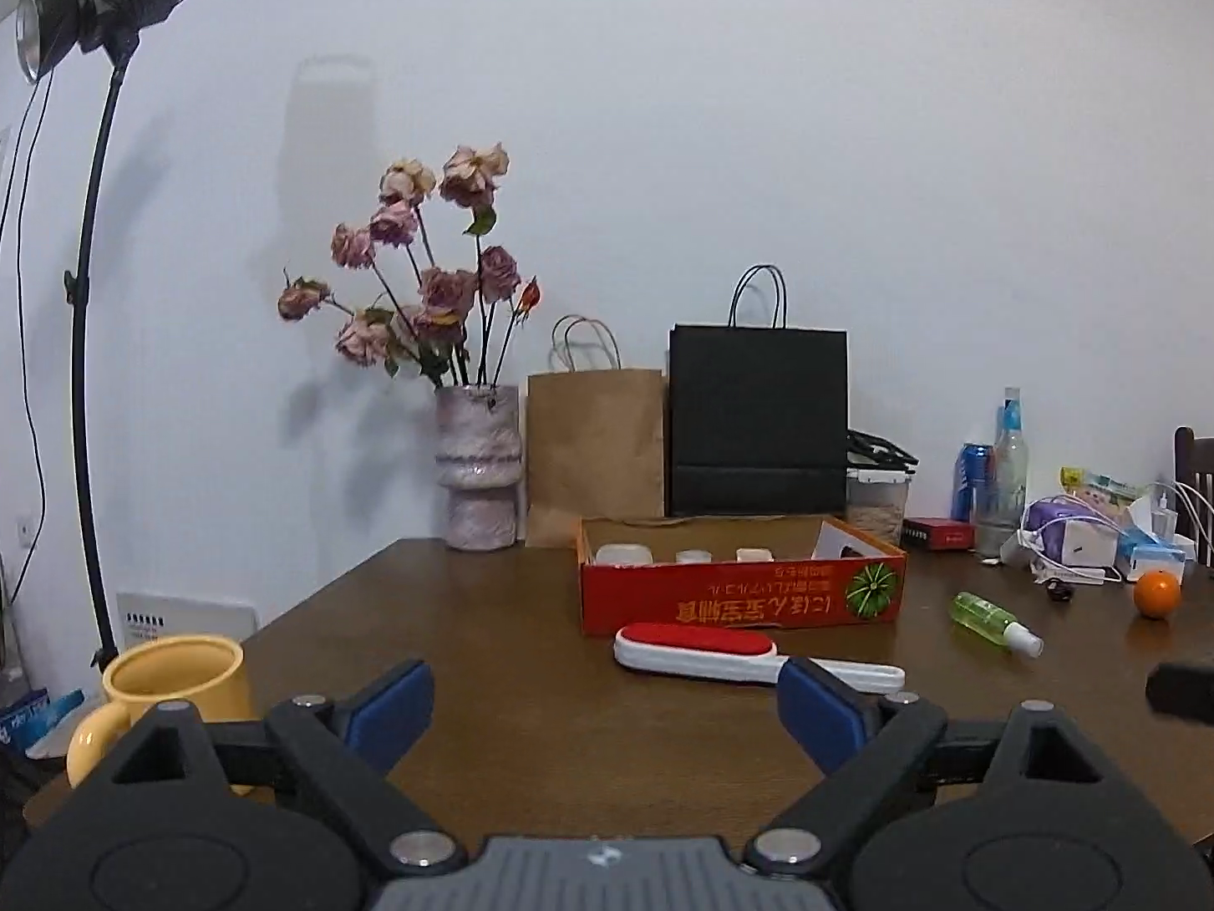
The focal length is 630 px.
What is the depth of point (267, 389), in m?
0.98
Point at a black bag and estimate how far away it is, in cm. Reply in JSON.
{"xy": [757, 401], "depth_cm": 83.5}
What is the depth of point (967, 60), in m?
0.79
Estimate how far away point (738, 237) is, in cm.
89.4
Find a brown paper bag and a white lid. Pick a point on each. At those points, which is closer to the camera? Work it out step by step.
Brown paper bag: at (594, 424), depth ≈ 90.3 cm
White lid: at (1021, 639), depth ≈ 46.6 cm
Compare the depths: 46.6 < 90.3
Closer to the camera: white lid
